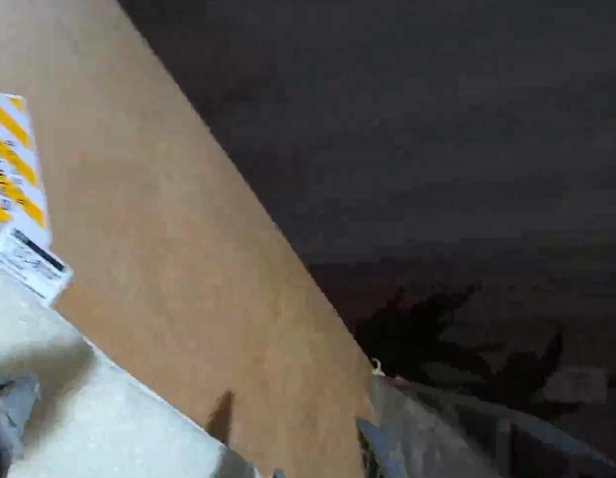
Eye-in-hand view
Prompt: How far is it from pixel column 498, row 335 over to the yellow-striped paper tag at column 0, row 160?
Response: 138.1 cm

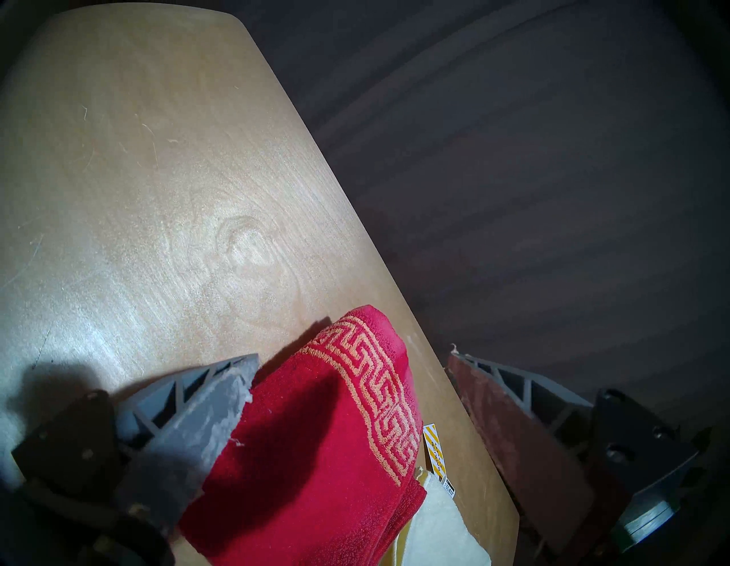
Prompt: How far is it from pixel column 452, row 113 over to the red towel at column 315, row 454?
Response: 83.3 cm

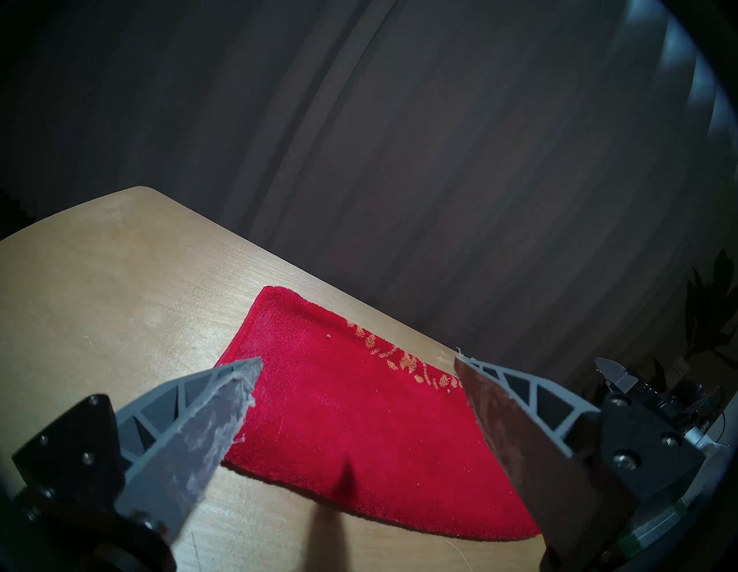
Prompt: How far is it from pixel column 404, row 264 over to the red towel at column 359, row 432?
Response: 80.5 cm

